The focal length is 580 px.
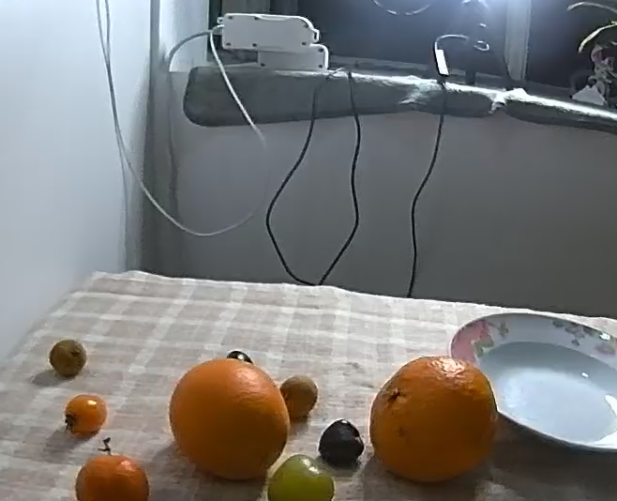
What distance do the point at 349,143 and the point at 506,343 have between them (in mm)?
408

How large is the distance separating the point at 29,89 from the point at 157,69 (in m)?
0.333

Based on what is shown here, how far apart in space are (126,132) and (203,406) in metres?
0.496

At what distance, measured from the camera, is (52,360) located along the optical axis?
38.2cm

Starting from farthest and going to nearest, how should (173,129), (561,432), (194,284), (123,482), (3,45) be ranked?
1. (173,129)
2. (194,284)
3. (3,45)
4. (561,432)
5. (123,482)

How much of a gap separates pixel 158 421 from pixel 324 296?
8.99 inches

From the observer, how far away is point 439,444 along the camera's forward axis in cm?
28.6

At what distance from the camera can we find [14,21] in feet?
1.349

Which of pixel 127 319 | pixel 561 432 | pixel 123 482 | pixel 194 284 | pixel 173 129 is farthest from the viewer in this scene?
pixel 173 129

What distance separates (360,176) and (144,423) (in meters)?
0.513

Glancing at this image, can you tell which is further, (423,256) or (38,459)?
(423,256)

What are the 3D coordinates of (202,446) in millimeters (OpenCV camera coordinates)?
(-56, 101, 285)

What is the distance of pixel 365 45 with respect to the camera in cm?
150.8

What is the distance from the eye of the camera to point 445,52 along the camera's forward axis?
32.09 inches

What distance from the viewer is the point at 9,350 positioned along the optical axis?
1.444 ft

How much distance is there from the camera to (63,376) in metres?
0.385

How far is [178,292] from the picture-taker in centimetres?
52.9

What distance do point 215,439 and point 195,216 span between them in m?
0.570

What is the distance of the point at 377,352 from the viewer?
1.468 feet

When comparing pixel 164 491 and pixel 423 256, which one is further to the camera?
pixel 423 256

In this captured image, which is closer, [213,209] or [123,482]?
[123,482]

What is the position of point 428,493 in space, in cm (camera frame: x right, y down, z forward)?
(6.7, 13.1, 29.1)

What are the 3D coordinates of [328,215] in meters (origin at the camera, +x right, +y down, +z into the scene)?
(0.028, -0.049, 0.796)
